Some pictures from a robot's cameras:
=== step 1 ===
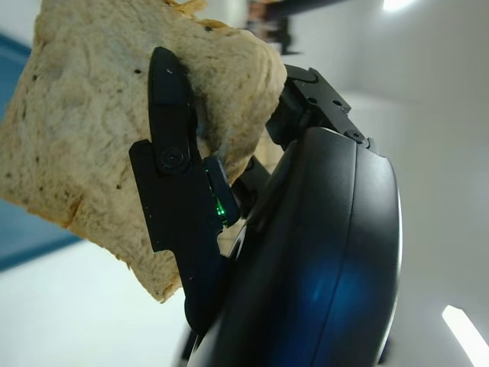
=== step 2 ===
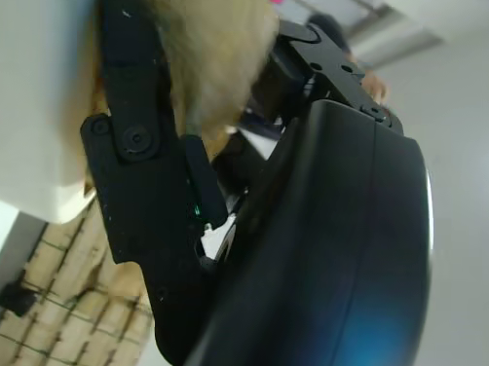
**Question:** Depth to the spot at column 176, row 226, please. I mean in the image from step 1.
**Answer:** 70 millimetres

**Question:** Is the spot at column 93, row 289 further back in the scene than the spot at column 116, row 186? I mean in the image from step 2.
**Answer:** yes

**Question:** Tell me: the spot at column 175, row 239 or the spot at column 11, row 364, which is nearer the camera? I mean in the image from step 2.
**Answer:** the spot at column 175, row 239

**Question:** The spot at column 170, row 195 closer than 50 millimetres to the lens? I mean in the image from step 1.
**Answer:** no

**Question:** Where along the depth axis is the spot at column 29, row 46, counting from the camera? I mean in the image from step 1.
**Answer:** 187 millimetres

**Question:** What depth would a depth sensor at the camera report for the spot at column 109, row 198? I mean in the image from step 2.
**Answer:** 74 millimetres

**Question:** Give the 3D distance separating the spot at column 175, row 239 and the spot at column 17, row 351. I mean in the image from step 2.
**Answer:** 4353 millimetres

